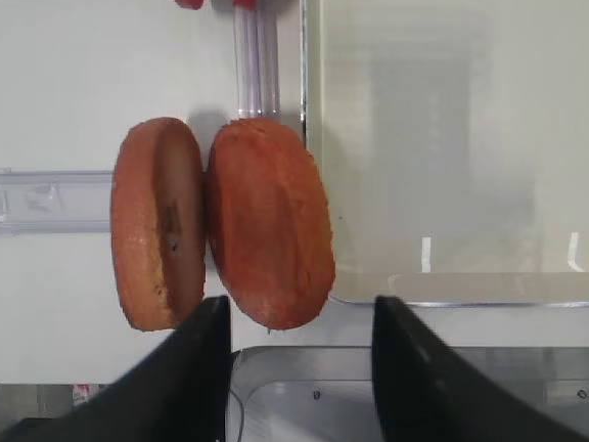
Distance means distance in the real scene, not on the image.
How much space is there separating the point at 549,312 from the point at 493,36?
15.8 cm

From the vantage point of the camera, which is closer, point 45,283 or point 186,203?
point 186,203

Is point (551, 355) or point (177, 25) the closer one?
point (177, 25)

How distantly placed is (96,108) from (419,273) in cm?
20.0

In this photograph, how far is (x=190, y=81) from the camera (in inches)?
10.45

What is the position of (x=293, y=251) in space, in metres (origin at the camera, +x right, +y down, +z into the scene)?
(0.000, 0.012, 0.193)

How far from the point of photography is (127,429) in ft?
0.221

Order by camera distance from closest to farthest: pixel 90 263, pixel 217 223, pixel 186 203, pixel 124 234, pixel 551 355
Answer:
1. pixel 124 234
2. pixel 186 203
3. pixel 217 223
4. pixel 90 263
5. pixel 551 355

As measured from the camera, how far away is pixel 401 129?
0.268m

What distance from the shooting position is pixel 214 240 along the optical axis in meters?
0.256

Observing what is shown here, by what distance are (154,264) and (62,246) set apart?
0.131 metres

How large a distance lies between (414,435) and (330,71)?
0.689 feet

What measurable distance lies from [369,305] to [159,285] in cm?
12.4

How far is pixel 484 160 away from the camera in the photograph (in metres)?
0.270

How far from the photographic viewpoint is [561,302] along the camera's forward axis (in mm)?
267

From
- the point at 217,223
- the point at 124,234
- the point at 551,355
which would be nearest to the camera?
the point at 124,234

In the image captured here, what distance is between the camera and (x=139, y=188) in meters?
0.183

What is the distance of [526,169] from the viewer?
0.271m

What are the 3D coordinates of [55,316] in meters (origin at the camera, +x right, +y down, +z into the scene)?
(-0.140, 0.056, 0.299)

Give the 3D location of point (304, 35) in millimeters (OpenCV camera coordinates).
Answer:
(5, -96, 256)

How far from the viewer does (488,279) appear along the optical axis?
0.925ft

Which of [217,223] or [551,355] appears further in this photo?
[551,355]

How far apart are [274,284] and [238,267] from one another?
0.031 m
